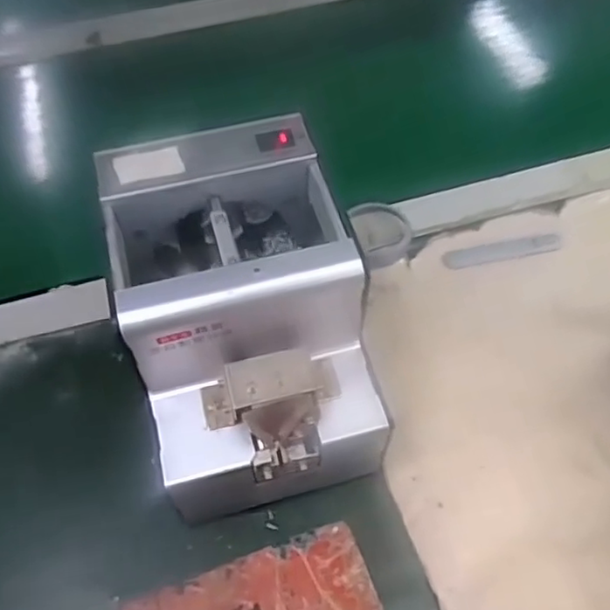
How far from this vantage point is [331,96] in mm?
668

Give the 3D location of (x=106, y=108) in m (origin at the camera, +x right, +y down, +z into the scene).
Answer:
(-0.186, -0.184, 0.602)

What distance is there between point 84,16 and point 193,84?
2.955ft

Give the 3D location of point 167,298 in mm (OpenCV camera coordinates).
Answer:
(-65, -3, 306)

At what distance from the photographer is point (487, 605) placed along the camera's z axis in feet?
1.186

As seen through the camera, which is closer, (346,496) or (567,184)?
(346,496)

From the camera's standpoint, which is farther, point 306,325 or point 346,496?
point 346,496

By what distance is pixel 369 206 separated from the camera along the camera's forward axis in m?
0.516

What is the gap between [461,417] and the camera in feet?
1.374

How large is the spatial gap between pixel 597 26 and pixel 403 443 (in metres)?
1.175

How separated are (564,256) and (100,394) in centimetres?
35.6

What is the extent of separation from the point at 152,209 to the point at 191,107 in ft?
1.021

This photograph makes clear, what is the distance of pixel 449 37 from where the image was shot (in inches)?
25.65

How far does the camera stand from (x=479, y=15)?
2.124 ft

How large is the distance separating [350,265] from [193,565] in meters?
0.201

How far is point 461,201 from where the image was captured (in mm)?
524

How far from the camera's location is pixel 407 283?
485mm

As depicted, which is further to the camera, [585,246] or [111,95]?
[111,95]

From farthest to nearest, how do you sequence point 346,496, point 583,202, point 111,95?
point 111,95 → point 583,202 → point 346,496

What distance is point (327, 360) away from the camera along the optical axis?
35.8cm

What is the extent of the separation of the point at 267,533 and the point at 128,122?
0.412 meters

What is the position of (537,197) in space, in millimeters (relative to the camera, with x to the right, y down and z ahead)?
(189, -88, 523)

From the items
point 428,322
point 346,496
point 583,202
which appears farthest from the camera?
point 583,202
